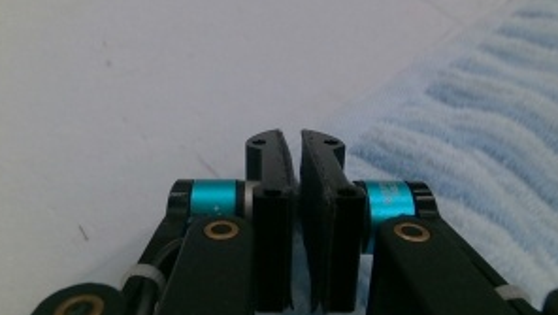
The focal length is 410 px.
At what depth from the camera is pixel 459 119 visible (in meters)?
0.17

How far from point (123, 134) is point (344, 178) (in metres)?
0.09

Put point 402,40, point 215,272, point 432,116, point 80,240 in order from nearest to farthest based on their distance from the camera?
point 215,272 → point 80,240 → point 432,116 → point 402,40

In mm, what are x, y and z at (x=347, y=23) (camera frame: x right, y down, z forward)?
(32, -63, 192)

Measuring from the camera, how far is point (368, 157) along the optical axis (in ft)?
0.46

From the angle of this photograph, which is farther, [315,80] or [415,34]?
[415,34]

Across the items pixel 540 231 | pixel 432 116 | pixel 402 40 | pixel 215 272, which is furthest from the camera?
pixel 402 40

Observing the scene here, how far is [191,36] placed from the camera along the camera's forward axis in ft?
0.56

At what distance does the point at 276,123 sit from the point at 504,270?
0.274 feet

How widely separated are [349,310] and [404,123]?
93mm

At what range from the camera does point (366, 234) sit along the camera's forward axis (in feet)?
0.28

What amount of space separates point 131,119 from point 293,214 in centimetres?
8.5

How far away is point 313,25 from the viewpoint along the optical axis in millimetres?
187

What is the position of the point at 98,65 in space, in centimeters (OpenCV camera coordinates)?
(-7.1, -3.6, 15.6)

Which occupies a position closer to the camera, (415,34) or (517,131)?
(517,131)

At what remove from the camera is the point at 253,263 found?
6.5 cm

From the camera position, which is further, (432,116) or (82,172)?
(432,116)

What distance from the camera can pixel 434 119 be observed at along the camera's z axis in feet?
0.54

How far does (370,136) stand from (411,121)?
0.02 m

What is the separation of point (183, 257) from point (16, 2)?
16.9 centimetres

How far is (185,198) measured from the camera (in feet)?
0.28

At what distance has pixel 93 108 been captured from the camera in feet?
0.47

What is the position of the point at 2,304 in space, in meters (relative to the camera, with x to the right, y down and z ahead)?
(-0.073, 0.039, 0.103)
